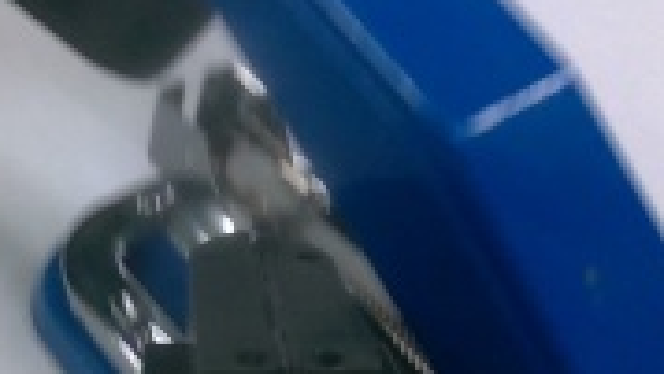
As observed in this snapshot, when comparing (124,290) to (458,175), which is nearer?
(458,175)

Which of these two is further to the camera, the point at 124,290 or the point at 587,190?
the point at 124,290

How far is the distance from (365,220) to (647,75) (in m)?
0.171

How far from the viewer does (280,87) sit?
98mm

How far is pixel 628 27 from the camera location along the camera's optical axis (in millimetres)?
250

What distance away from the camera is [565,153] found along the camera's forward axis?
0.294ft

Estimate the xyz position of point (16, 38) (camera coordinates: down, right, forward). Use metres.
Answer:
(-0.035, -0.074, 0.183)

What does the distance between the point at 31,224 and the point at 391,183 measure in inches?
3.19

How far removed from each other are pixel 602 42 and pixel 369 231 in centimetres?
17.6

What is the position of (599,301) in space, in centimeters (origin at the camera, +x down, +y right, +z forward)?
(1.2, 2.6, 8.7)

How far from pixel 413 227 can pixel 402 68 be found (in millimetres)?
17

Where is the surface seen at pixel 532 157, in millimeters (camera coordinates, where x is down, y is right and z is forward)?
(-3, 20, 90)

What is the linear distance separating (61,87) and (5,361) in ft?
0.240

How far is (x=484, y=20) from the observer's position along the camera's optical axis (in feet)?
0.317

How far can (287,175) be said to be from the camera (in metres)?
0.107

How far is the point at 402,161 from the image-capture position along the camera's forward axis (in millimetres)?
92

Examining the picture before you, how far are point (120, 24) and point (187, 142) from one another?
20 mm

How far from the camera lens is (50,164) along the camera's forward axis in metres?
0.157

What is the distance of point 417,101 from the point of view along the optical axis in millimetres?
89

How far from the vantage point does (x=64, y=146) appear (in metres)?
0.162
